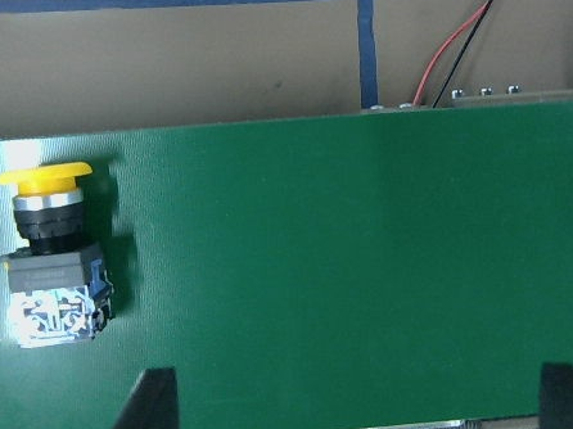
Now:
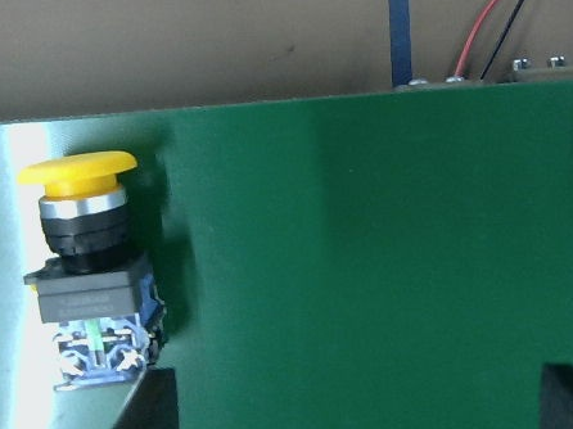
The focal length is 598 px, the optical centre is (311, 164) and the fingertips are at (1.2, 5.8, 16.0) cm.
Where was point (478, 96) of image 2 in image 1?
[420, 118]
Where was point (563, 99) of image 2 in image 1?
[490, 121]
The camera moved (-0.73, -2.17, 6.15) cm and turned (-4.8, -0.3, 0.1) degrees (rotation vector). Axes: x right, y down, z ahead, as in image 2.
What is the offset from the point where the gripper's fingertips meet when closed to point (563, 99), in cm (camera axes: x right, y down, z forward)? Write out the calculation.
Match in image 1: (490, 121)
Lens distortion: small
Corrected for the turn = (490, 121) rotated by (4.8, 0.3, -0.1) degrees = (495, 70)
Shift in x = 495 - 563 = -68 px
Pixels from centre = 495 - 311 = 184 px
Depth = (focal length * move right - pixels from centre * move ahead) / shift = (598 * (-0.73) - 184 * 6.15) / (-68) = (-436.54 - 1131.6) / (-68) = -1568.14 / (-68) = 23.1 cm
Right of the camera = (x - centre x) * depth / focal length = (563 - 311) * 23.1 / 598 = 9.7 cm
Down from the camera = (y - centre y) * depth / focal length = (99 - 164) * 23.1 / 598 = -2.5 cm
From the fingertips = (right, down, depth) - fingertips = (9.7, -2.5, 23.1) - (1.2, 5.8, 16.0) = (8.5, -8.3, 7.1) cm
Would the fingertips close on that exact spot? no
